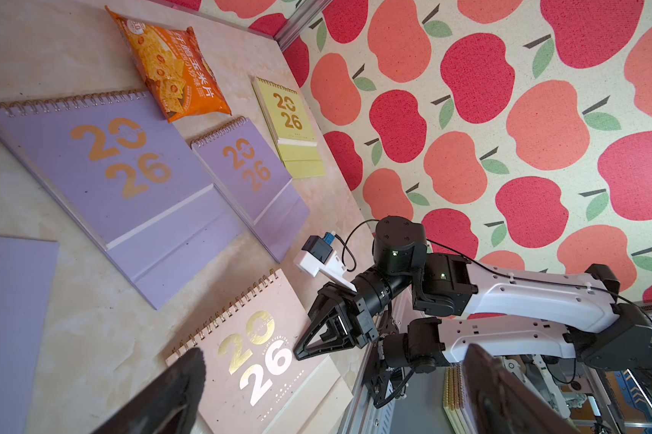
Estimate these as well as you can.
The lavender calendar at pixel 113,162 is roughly 15.6 cm across.
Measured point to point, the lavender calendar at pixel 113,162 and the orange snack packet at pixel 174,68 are 14.3 cm apart.
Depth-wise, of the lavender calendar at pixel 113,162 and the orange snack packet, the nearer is the lavender calendar.
